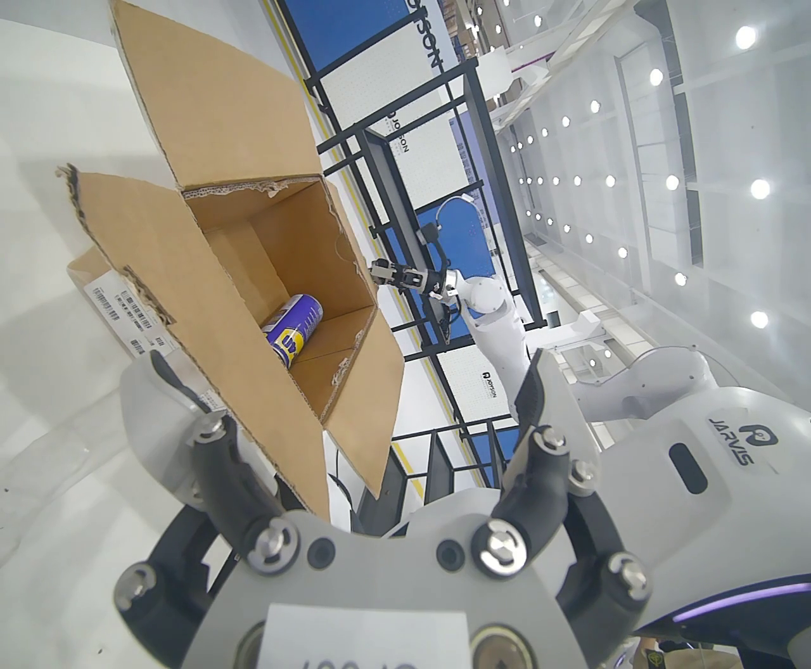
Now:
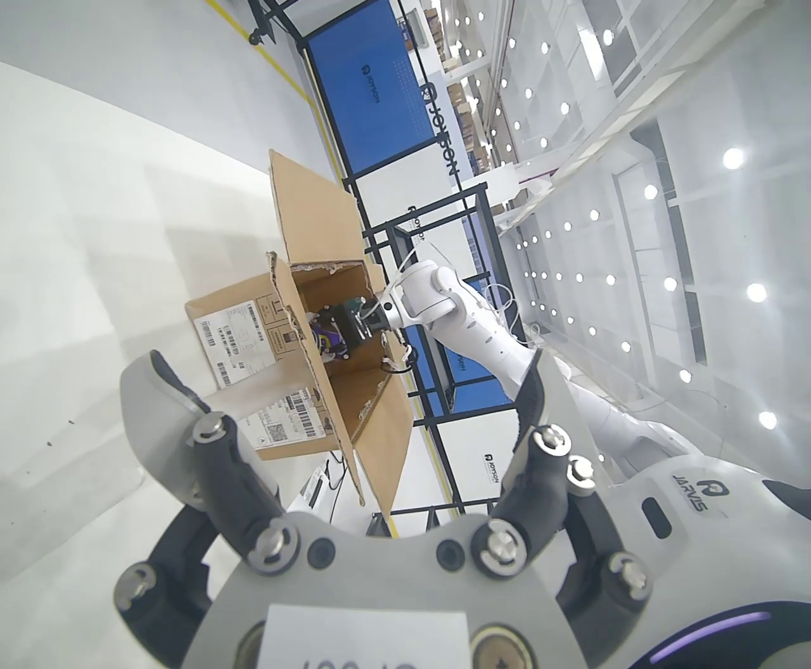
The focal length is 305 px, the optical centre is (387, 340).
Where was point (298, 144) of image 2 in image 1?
[243, 40]
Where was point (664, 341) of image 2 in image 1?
[662, 245]
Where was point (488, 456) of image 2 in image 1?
[485, 374]
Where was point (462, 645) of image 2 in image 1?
on the gripper
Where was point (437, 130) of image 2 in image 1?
[413, 9]
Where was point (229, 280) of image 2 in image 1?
hidden
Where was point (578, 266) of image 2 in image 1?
[576, 167]
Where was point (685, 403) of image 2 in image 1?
[679, 309]
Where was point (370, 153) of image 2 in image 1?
[334, 44]
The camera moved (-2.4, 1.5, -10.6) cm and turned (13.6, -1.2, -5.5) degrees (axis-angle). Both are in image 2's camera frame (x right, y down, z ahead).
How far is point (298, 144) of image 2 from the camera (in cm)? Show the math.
In image 1: (243, 40)
Lens distortion: too large to triangulate
Estimated depth ≈ 244.6 cm
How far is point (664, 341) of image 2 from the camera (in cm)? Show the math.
In image 1: (662, 245)
Lens distortion: too large to triangulate
Estimated depth ≈ 418.5 cm
